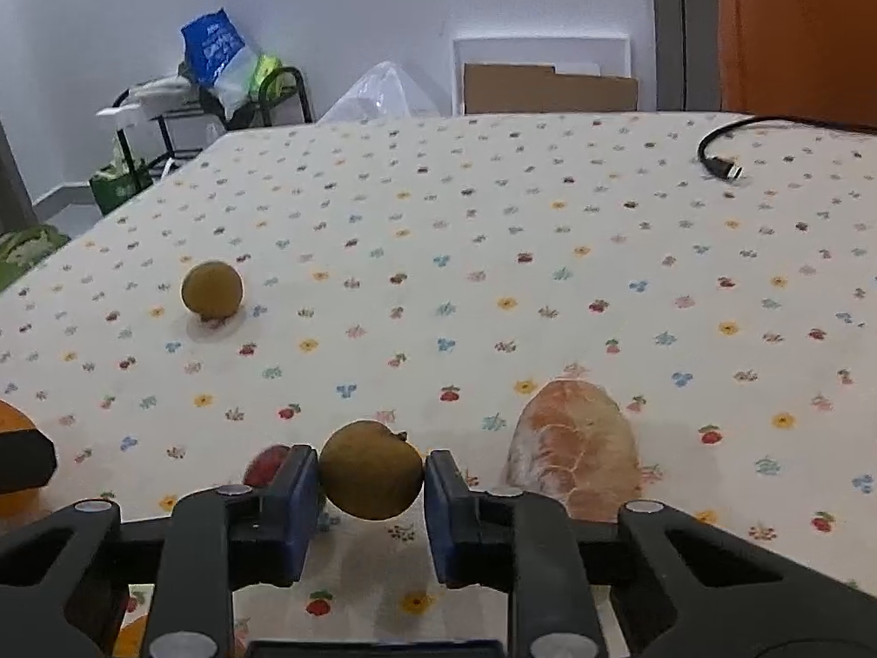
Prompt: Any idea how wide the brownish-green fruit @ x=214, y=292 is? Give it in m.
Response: 0.028

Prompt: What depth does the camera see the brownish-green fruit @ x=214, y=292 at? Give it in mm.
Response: 282

